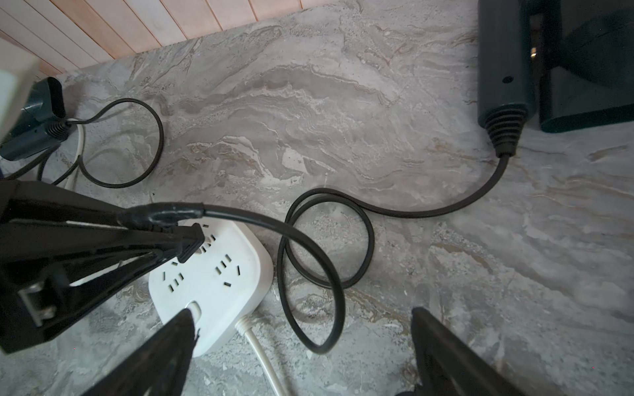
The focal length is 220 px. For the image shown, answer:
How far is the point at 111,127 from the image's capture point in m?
0.368

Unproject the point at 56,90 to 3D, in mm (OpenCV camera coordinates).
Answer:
(-443, -175, 395)

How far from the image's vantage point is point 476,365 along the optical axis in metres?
0.063

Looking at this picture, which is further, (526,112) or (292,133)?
(292,133)

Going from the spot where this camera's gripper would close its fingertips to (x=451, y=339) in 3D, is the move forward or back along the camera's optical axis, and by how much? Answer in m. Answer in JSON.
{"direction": "back", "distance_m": 0.023}

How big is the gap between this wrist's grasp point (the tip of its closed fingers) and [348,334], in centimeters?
9.7

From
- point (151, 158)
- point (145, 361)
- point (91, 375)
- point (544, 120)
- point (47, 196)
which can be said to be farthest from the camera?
point (151, 158)

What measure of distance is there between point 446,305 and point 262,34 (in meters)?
0.371

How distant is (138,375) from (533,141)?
0.268 m

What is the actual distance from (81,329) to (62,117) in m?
0.354

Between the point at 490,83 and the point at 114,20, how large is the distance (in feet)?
1.917

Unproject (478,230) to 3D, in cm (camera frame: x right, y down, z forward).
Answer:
(13.1, 2.5, 16.6)

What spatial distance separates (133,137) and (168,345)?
36.2 cm

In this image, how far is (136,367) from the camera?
6.6 centimetres

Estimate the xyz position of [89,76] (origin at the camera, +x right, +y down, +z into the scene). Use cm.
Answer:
(-44.3, -23.0, 45.6)

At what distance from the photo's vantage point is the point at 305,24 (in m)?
0.298

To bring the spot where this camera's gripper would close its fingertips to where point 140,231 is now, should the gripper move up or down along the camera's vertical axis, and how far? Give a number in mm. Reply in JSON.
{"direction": "up", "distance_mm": 30}

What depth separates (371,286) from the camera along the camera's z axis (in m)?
0.176

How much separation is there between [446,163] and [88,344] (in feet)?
1.322

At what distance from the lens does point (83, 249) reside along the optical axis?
0.111m

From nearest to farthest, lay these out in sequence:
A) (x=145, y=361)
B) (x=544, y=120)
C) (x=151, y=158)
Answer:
(x=145, y=361)
(x=544, y=120)
(x=151, y=158)

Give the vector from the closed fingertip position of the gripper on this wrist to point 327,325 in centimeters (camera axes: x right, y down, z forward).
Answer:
(1.8, 4.7, 8.2)

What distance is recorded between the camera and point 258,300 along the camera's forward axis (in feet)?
0.608

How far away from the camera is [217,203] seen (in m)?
0.250

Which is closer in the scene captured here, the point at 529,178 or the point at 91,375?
the point at 529,178

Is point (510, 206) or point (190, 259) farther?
point (190, 259)

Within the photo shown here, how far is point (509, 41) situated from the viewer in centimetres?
17.3
